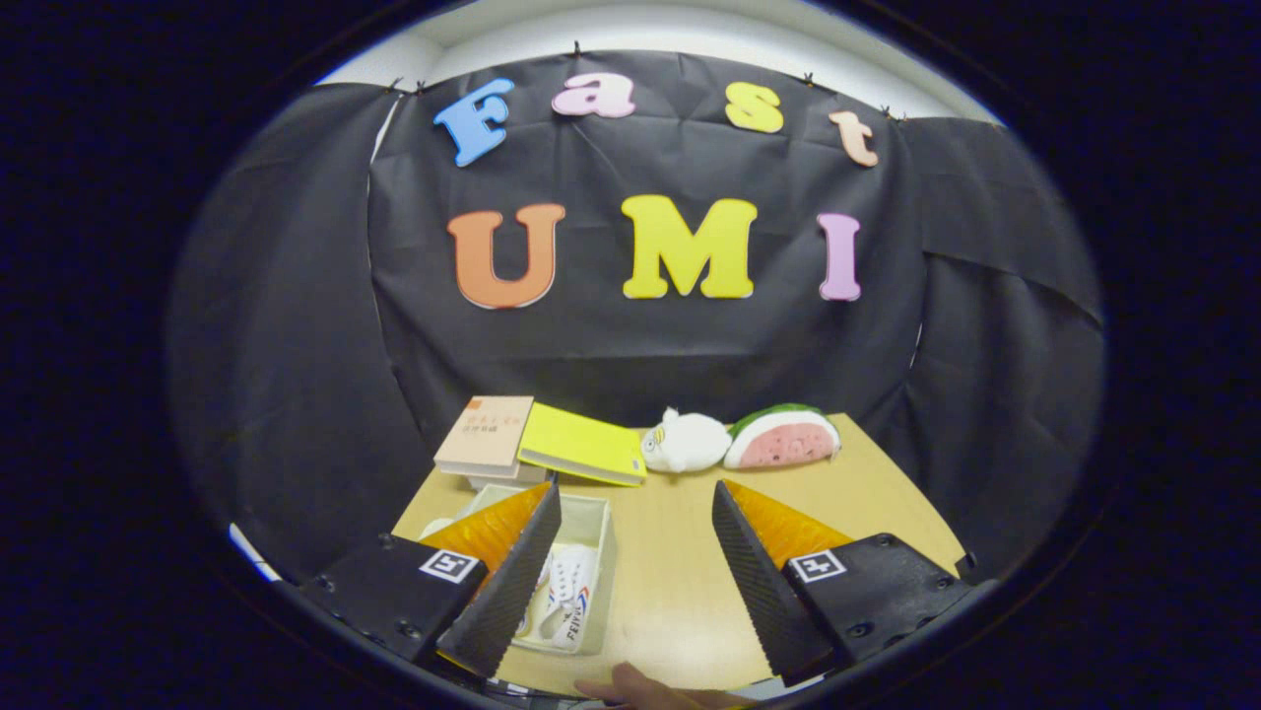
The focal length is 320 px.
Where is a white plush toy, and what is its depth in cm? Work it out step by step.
Pixel: (687, 441)
Edges: (643, 436), (725, 452)
Apparent size = √((725 - 643)² + (452 - 436)²) = 84 px
True size ≈ 17.5 cm
Depth = focal length × true size / apparent size = 320 × 17.5 / 84 = 66.7 cm
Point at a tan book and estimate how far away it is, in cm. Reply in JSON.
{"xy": [485, 434], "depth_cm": 54.9}
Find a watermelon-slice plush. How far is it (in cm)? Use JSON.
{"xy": [783, 436], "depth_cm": 60.6}
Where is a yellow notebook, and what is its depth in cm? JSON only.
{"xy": [584, 445], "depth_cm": 60.1}
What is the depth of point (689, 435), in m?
0.619
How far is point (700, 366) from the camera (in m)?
0.833
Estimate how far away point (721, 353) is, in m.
0.827
